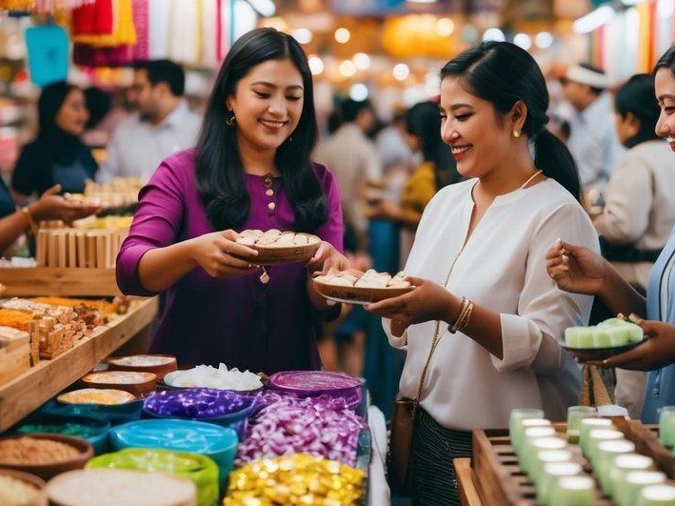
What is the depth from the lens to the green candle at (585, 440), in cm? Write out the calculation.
Edges: (587, 418), (587, 459)
Actual size across the view ≈ 9.9 cm
Apparent size = 459 - 418 = 41 px
Focal length ≈ 1060 px
Depth = focal length * actual size / apparent size = 1060 * 9.9 / 41 = 256.0 cm
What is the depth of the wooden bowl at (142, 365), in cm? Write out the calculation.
Edges: (107, 363), (178, 369)
Actual size across the view ≈ 22.6 cm
Apparent size = sqrt((178 - 107)^2 + (369 - 363)^2) = 71 px
Depth = focal length * actual size / apparent size = 1060 * 22.6 / 71 = 337.4 cm
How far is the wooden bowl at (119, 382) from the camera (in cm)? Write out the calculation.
Edges: (81, 381), (156, 385)
Actual size across the view ≈ 22.5 cm
Apparent size = sqrt((156 - 81)^2 + (385 - 381)^2) = 75 px
Depth = focal length * actual size / apparent size = 1060 * 22.5 / 75 = 318.0 cm
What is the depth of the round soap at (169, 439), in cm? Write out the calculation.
Edges: (112, 427), (230, 472)
Actual size across the view ≈ 31.7 cm
Apparent size = sqrt((230 - 112)^2 + (472 - 427)^2) = 126 px
Depth = focal length * actual size / apparent size = 1060 * 31.7 / 126 = 266.7 cm
